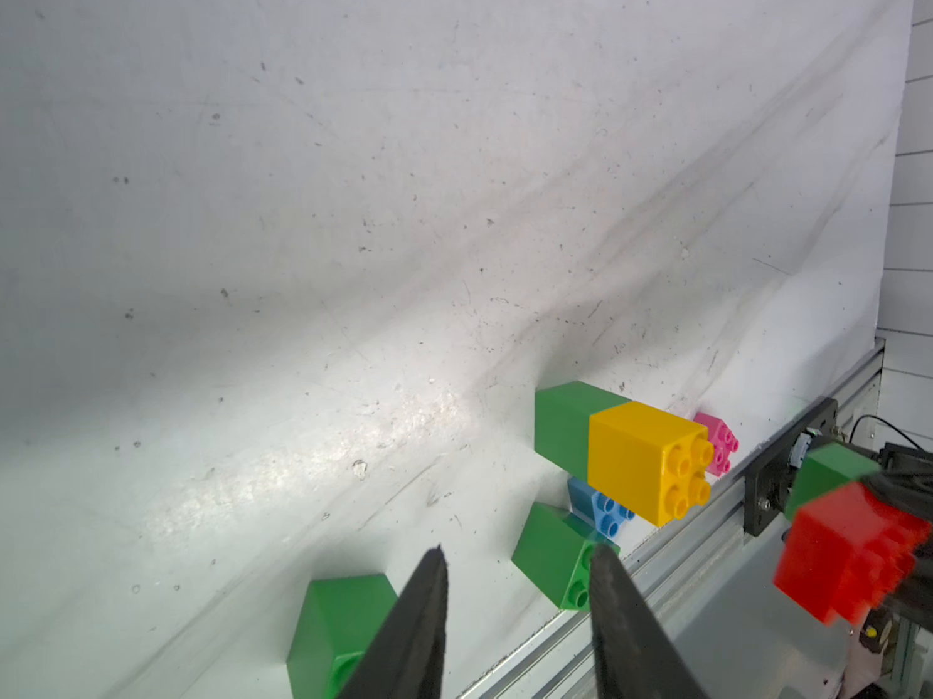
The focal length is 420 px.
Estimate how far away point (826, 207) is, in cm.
42.0
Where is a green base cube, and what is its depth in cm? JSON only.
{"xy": [345, 609], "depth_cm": 15.6}
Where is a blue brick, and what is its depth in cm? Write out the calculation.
Pixel: (596, 509)
Edge pixels: (568, 491), (621, 526)
Size in the image = √((621 − 568)² + (526 − 491)²) = 64 px
Actual size ≈ 3.4 cm
Depth = focal length × actual size ÷ size in the image = 420 × 3.4 ÷ 64 = 22.3 cm
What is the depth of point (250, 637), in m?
0.154
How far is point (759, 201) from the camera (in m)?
0.335
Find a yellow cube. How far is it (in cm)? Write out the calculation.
Pixel: (650, 449)
Edge pixels: (631, 510), (665, 412)
Size in the image = √((665 − 631)² + (510 − 412)²) = 104 px
Actual size ≈ 4.2 cm
Depth = focal length × actual size ÷ size in the image = 420 × 4.2 ÷ 104 = 17.0 cm
